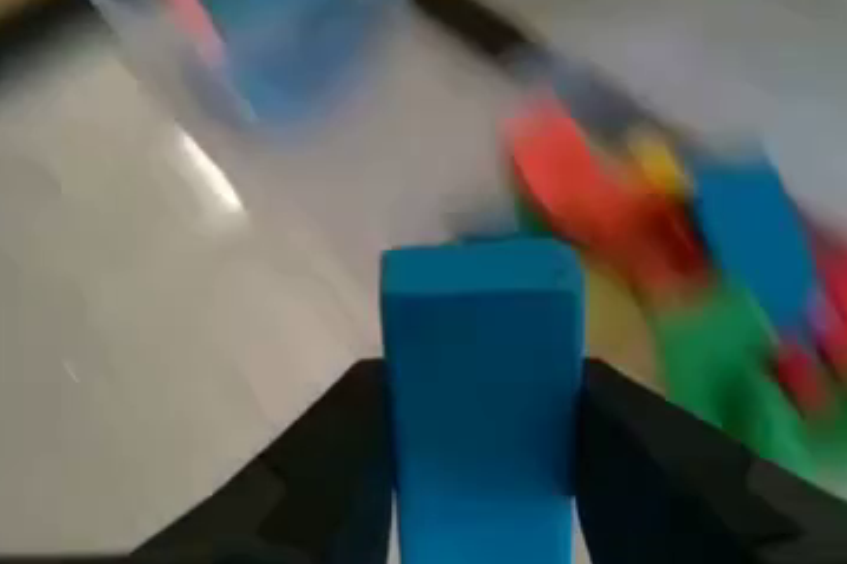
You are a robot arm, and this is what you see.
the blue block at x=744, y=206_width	3.1 centimetres.
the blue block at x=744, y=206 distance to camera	25.7 centimetres.
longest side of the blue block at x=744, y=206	6.7 centimetres.
